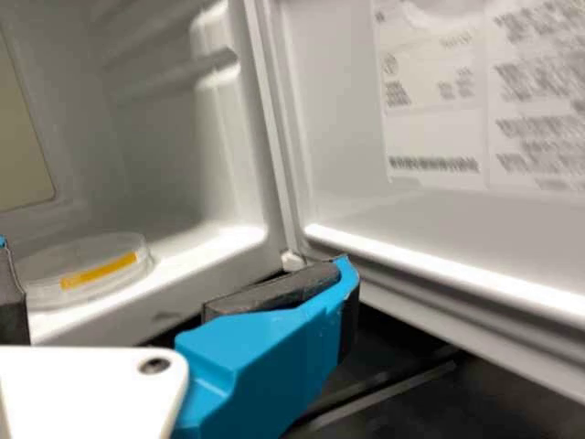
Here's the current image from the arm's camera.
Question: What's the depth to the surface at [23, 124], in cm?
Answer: around 44.5 cm

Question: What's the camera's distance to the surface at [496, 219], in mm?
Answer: around 175 mm

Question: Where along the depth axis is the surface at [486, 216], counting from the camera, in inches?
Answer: around 7.0 in

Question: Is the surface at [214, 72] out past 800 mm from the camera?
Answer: no

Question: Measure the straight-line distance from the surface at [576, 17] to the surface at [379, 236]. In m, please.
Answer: around 0.139 m

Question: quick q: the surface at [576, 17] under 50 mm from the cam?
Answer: no

